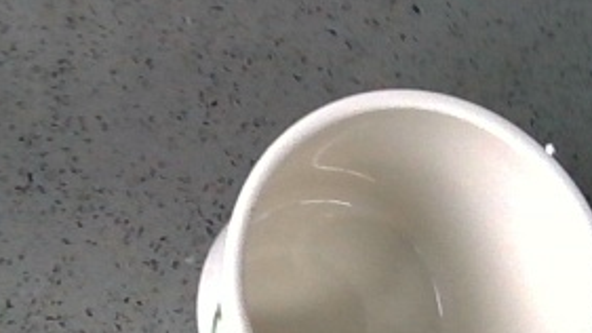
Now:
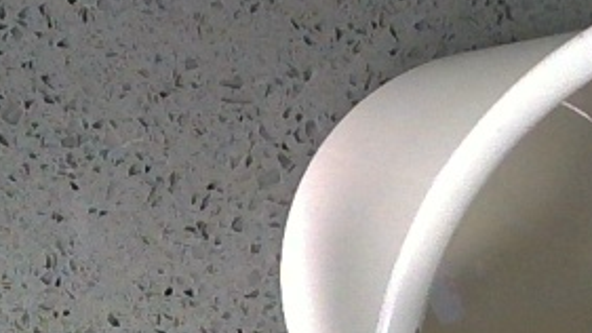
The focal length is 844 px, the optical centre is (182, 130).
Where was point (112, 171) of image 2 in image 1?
[104, 219]
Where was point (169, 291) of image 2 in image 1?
[127, 300]
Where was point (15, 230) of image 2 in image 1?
[39, 245]
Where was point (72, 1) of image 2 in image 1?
[98, 117]
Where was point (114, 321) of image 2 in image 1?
[89, 313]
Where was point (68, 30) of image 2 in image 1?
[93, 133]
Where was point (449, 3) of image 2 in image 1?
hidden
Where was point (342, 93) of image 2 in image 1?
hidden
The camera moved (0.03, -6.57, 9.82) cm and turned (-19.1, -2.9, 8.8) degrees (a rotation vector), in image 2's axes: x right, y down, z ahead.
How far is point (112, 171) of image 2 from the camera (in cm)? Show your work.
Match in image 1: (104, 219)
Lens distortion: small
Corrected for the turn = (104, 219) rotated by (19.1, 2.9, -8.8) degrees = (139, -57)
Shift in y = -57 − 171 = -228 px
Pixels from centre = -57 − 130 = -187 px
Depth = (focal length × move down − pixels from centre × move ahead) ÷ shift = (844 × (-6.57) − (-187) × 9.82) ÷ (-228) = (-5545.08 − (-1836.34)) ÷ (-228) = -3708.74 ÷ (-228) = 16.3 cm
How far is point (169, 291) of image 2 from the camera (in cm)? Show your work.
Match in image 1: (127, 300)
Lens distortion: small
Corrected for the turn = (127, 300) rotated by (19.1, 2.9, -8.8) degrees = (175, 20)
Shift in y = 20 − 291 = -271 px
Pixels from centre = 20 − 130 = -110 px
Depth = (focal length × move down − pixels from centre × move ahead) ÷ shift = (844 × (-6.57) − (-110) × 9.82) ÷ (-271) = (-5545.08 − (-1080.2)) ÷ (-271) = -4464.88 ÷ (-271) = 16.5 cm
